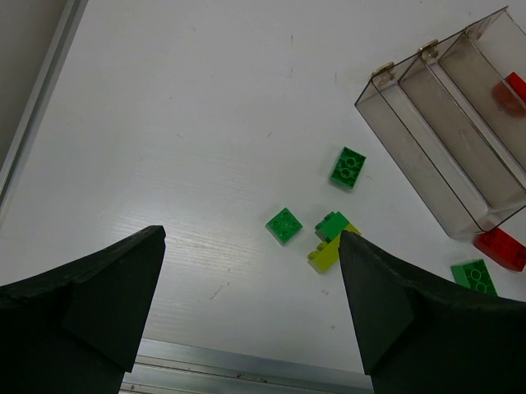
Suppose the yellow-green lego near x=322, y=258 and the red lego near x=496, y=244 switched positions. On which side of the yellow-green lego near x=322, y=258 would the red lego near x=496, y=244 then be, left or right?
A) left
B) right
A) left
From the camera's viewpoint, on which side of the red lego near x=496, y=244 is the green lego near x=283, y=226 located: left or right?
A) left
B) right
A) left
